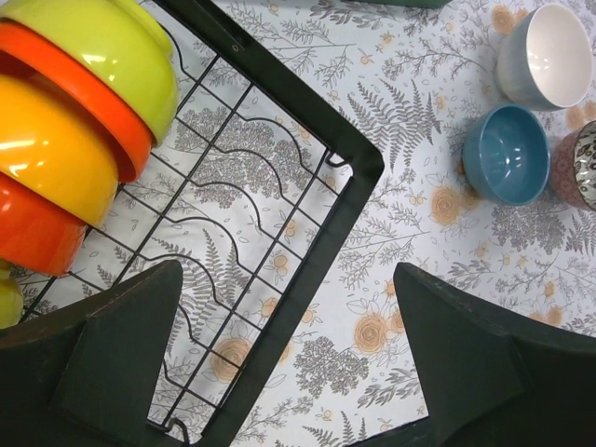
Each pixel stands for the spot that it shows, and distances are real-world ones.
Checking: how far is pixel (442, 263) from pixel (558, 320)? Tell me briefly.
Just about 8.8 inches.
From the camera, how far is pixel (558, 320)? Tell me briefly.
Around 19.6 inches.
How far is pixel (180, 332) from where the picture was taken? Tell me briefly.
Around 12.3 inches.
What distance is pixel (278, 292) from the camera at? Tell me briefly.
Around 12.8 inches.
Nearer to camera: pixel (442, 263), or pixel (66, 150)? Answer in a sentence.
Pixel (66, 150) is closest.
Depth of pixel (280, 117) from the viewer? Answer in a sentence.
The depth is 13.8 inches.
Is pixel (463, 431) less than 2 inches away from where the picture was taken? Reply YES or NO.
NO
